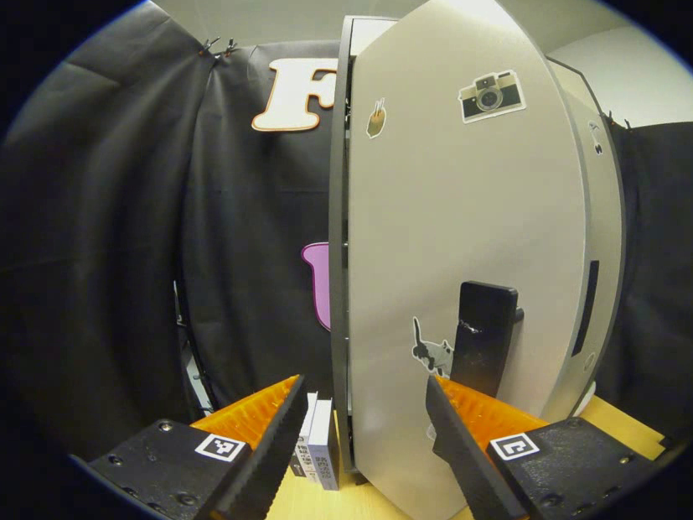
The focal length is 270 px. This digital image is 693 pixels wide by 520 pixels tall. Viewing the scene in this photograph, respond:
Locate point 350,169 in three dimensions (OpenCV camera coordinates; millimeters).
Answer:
(3, -117, 287)

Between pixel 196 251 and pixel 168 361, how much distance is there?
313 millimetres

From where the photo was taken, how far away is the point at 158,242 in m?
0.49

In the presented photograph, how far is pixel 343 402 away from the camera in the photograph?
0.33 meters

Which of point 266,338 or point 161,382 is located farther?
point 266,338

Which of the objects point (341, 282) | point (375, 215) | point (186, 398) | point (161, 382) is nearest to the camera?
point (375, 215)

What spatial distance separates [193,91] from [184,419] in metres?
0.99

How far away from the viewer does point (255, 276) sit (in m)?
0.66

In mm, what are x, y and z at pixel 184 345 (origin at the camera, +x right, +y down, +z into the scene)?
(-434, 254, 585)

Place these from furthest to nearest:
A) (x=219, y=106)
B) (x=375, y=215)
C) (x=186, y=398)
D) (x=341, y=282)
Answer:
(x=219, y=106) > (x=186, y=398) > (x=341, y=282) > (x=375, y=215)

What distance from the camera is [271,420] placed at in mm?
87

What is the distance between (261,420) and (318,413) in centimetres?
43.7

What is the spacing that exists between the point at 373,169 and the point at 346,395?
0.32m

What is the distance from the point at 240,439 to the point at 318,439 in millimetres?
393

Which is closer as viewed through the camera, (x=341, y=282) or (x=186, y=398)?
(x=341, y=282)

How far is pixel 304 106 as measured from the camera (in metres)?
0.59

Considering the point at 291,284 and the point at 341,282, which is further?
the point at 291,284

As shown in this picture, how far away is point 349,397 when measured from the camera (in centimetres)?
32.7

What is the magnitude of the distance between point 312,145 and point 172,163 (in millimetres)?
354

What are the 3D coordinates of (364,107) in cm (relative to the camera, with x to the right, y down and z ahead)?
(1.6, -19.3, 25.5)

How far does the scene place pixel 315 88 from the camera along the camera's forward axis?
1.914 ft

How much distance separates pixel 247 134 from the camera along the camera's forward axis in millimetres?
604

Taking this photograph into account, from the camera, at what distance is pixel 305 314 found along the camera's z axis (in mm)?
685
